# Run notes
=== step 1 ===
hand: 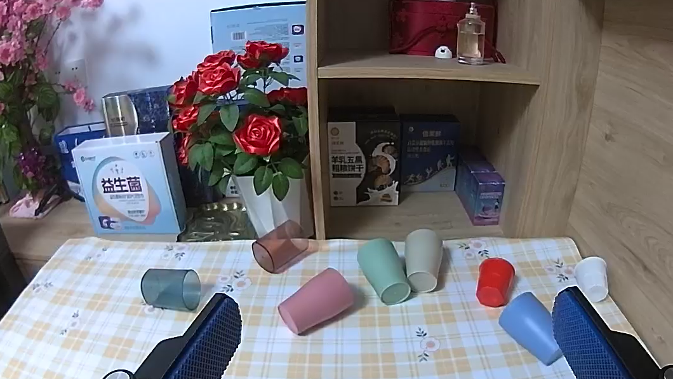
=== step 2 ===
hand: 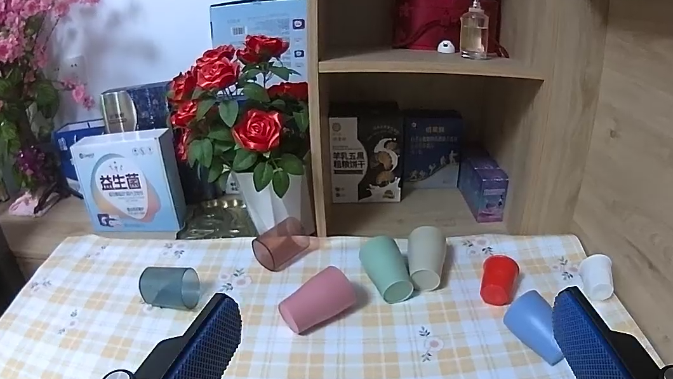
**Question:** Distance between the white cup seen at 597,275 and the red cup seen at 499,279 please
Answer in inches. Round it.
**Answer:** 7 inches.

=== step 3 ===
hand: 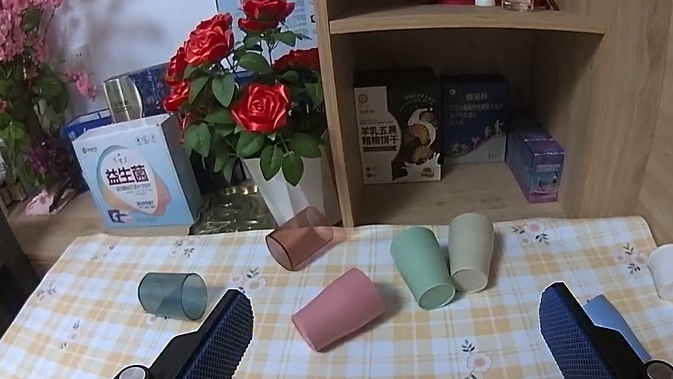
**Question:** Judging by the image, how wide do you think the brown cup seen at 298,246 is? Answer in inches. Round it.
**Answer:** 3 inches.

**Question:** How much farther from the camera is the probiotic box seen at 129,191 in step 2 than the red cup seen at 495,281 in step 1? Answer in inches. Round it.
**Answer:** 6 inches.

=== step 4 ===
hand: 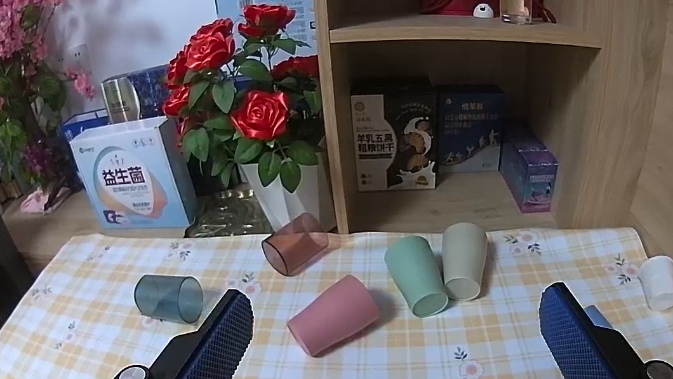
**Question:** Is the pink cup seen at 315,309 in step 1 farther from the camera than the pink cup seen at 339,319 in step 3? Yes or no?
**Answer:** Yes.

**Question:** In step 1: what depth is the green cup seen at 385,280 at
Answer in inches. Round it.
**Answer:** 25 inches.

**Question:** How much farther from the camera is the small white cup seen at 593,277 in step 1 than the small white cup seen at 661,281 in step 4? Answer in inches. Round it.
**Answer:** 6 inches.

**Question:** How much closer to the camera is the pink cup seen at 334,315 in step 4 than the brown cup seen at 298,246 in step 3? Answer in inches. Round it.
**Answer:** 5 inches.

